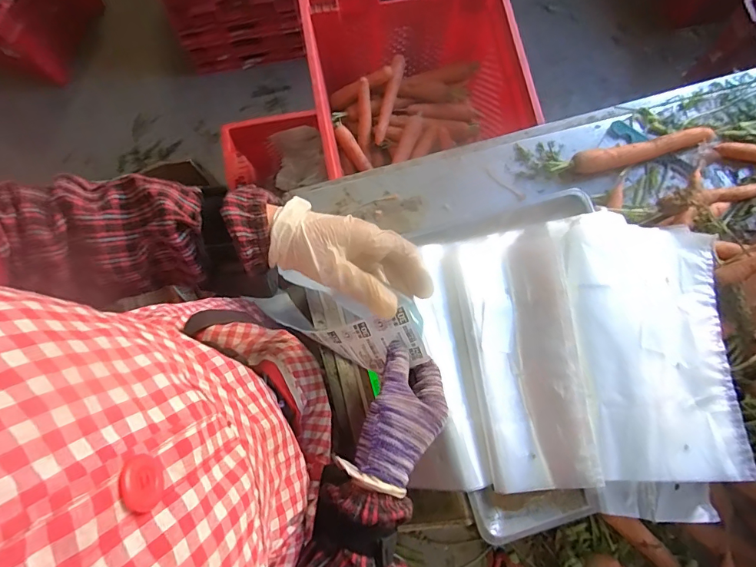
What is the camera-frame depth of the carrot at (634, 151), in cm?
61.2
